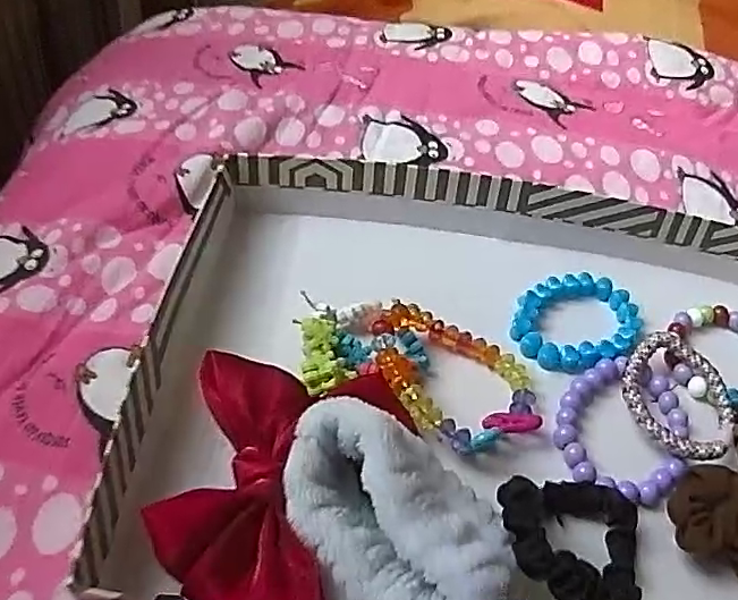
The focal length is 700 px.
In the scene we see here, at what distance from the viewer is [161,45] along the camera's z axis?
0.468 meters

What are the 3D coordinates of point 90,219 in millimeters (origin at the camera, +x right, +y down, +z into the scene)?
(-138, -45, 333)

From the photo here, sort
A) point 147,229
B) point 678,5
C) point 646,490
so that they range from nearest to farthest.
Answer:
point 646,490 < point 147,229 < point 678,5

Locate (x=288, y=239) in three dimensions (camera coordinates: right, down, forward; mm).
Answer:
(-39, -30, 340)

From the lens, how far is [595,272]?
343 millimetres

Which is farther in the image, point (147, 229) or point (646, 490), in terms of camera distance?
point (147, 229)

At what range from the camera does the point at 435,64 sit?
0.469 metres

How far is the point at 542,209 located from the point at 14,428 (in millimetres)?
259

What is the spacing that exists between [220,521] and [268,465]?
0.080ft

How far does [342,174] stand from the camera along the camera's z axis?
338mm

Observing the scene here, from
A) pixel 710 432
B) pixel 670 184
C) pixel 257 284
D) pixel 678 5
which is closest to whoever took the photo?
pixel 710 432

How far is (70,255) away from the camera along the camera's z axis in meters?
0.316

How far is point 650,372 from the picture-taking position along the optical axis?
290 mm

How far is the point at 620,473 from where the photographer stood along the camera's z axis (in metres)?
0.256

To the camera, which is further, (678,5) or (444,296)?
(678,5)

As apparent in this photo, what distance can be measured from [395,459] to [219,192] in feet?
0.591

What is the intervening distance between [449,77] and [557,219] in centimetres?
16.2

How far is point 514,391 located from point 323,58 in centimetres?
29.1

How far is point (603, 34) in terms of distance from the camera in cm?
47.3

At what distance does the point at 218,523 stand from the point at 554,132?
1.038ft

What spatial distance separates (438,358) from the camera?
293 millimetres

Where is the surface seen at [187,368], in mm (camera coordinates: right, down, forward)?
(-72, 26, 271)

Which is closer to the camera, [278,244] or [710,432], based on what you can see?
[710,432]
